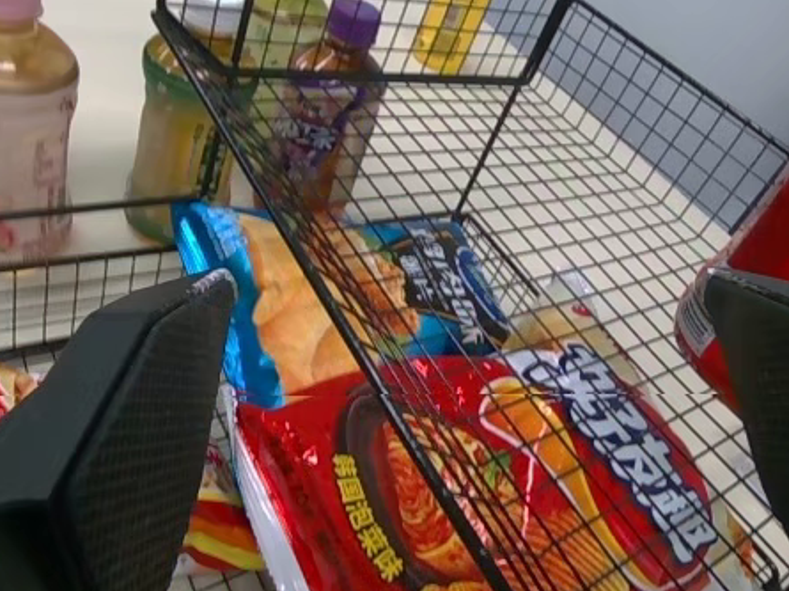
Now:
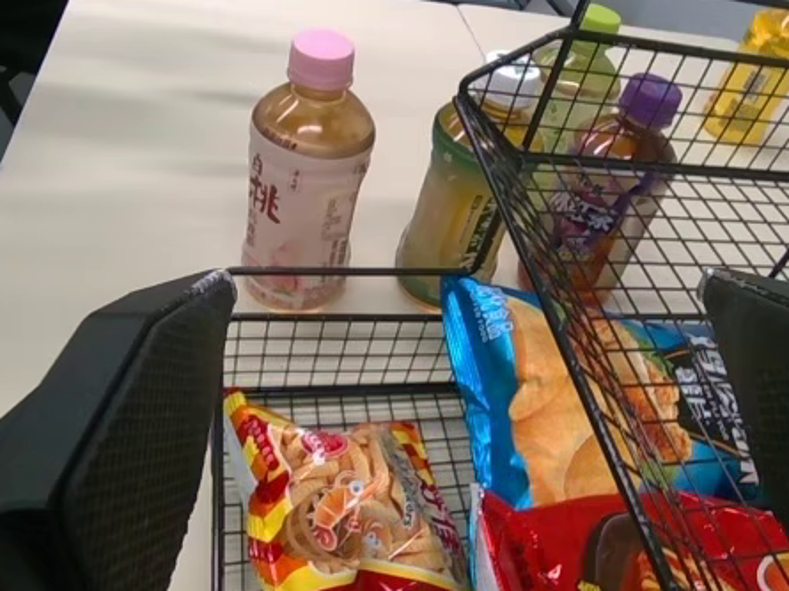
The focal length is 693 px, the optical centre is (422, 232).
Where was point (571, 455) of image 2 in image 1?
[315, 346]
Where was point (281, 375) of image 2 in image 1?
[7, 331]
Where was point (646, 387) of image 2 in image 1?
[380, 281]
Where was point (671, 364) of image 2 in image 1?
[395, 254]
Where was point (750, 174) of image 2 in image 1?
[443, 79]
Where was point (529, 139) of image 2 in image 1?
[237, 54]
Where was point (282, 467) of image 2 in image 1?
hidden
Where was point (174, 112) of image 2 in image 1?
out of view
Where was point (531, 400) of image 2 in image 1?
[271, 304]
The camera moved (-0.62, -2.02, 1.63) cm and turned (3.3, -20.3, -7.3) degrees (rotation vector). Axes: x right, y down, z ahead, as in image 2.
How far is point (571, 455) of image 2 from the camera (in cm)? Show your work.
In image 1: (315, 346)
Lens distortion: small
Without the rotation = (315, 346) rotated by (-3.3, 20.3, 7.3) degrees = (546, 389)
Shift in y = 389 - 455 = -66 px
Pixels from centre = 389 - 232 = 157 px
Depth = (focal length * move down - pixels from centre * move ahead) / shift = (693 * (-2.02) - 157 * 1.63) / (-66) = (-1399.86 - 255.91) / (-66) = -1655.77 / (-66) = 25.1 cm
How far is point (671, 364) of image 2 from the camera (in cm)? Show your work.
In image 1: (395, 254)
Lens distortion: small
Without the rotation = (395, 254) rotated by (-3.3, 20.3, 7.3) degrees = (642, 309)
Shift in y = 309 - 364 = -55 px
Pixels from centre = 309 - 232 = 77 px
Depth = (focal length * move down - pixels from centre * move ahead) / shift = (693 * (-2.02) - 77 * 1.63) / (-55) = (-1399.86 - 125.51) / (-55) = -1525.37 / (-55) = 27.7 cm
